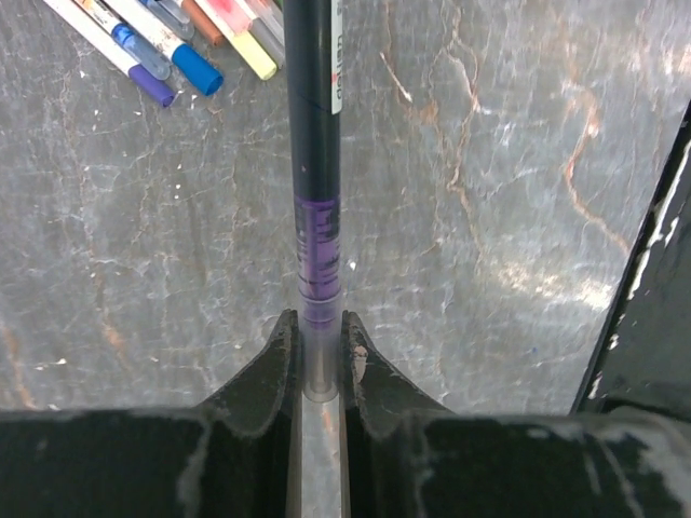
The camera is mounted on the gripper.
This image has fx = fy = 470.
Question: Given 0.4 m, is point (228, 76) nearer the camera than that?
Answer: Yes.

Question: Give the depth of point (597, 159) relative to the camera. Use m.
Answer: 0.271 m.

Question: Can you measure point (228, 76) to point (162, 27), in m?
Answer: 0.048 m.

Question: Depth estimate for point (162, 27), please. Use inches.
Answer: 11.2 in.

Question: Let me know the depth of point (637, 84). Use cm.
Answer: 26.0 cm.

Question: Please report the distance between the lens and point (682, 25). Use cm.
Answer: 25.0 cm.

